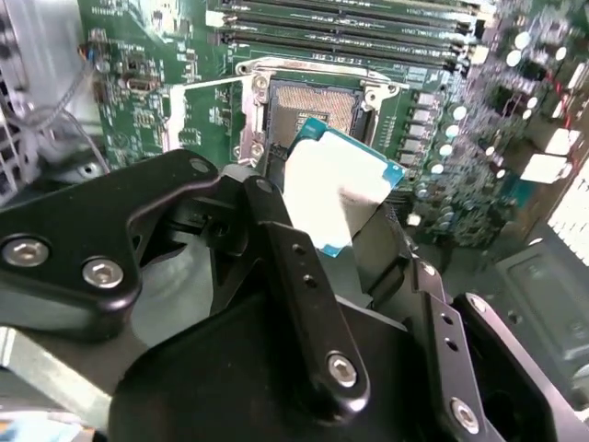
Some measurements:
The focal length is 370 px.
Input: does the spot at pixel (329, 103) sit further than 40 cm away from the lens
(Y/N)
Output: N
Input: Taking 4 cm as the threshold, is the spot at pixel (434, 307) beyond it from the camera? (Y/N)
Output: Y
Input: Give me the depth of the spot at pixel (583, 244). Measure in cm.
Output: 21.1
Input: Find the distance between the spot at pixel (316, 178) and the camera. Measure in cm.
Output: 14.3
Input: Find the distance between the spot at pixel (180, 34) and the camera. Measure in cm.
Output: 21.3
Input: Judging by depth only, is the spot at pixel (267, 177) nearer to the viewer than the spot at pixel (126, 55)? (Y/N)
Output: Y
Input: Estimate the true distance between the spot at pixel (434, 307) and the spot at pixel (267, 177). Measure in cm.
Output: 7.0
